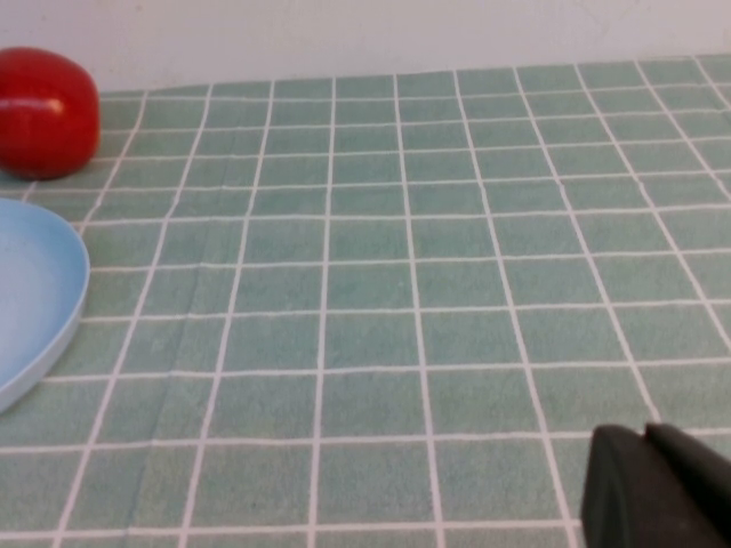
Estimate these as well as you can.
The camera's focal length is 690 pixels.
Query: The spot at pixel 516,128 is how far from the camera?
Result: Roughly 489 millimetres
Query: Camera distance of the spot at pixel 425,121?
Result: Roughly 500 millimetres
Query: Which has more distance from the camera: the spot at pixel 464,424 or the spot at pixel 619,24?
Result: The spot at pixel 619,24
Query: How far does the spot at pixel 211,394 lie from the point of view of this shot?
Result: Roughly 322 millimetres
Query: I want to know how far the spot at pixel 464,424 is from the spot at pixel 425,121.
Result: Roughly 263 millimetres
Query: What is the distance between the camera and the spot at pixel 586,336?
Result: Roughly 344 millimetres
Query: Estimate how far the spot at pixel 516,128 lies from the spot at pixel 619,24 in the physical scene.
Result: Roughly 140 millimetres
